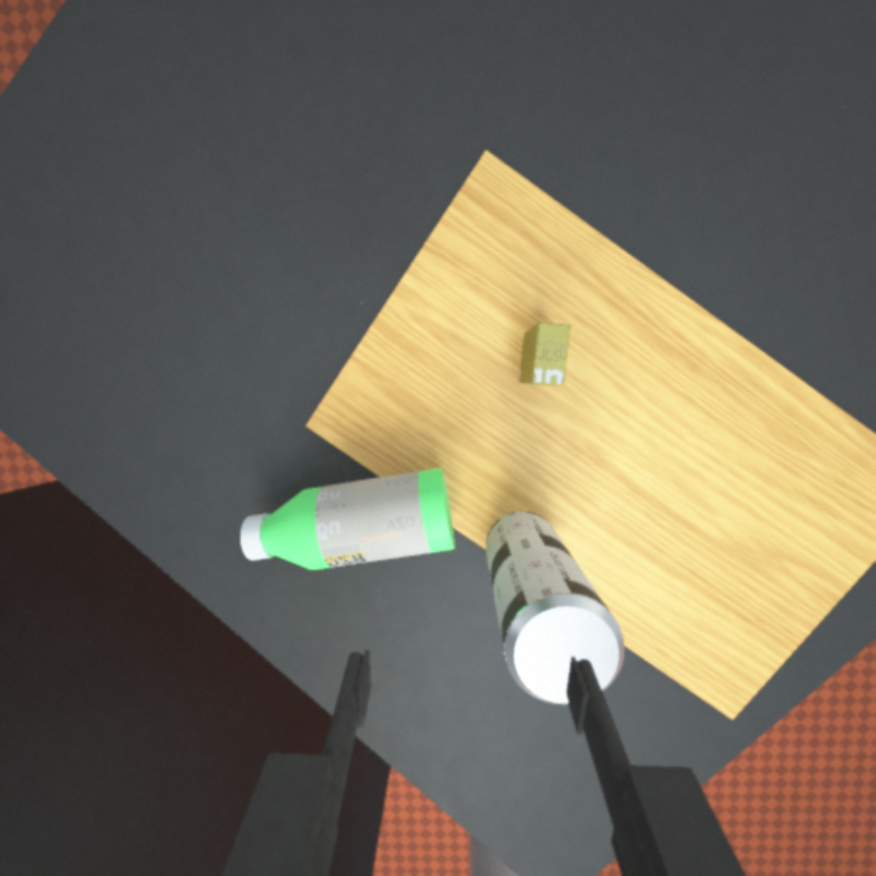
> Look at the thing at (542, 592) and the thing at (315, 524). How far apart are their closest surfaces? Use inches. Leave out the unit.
0.9
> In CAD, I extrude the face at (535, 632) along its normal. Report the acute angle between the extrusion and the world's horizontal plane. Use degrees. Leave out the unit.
90
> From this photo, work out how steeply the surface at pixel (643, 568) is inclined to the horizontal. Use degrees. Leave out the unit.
0
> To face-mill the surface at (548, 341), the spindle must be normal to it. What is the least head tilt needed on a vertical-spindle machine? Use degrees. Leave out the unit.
0
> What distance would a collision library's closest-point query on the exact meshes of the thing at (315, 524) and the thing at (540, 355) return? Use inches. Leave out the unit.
3.1
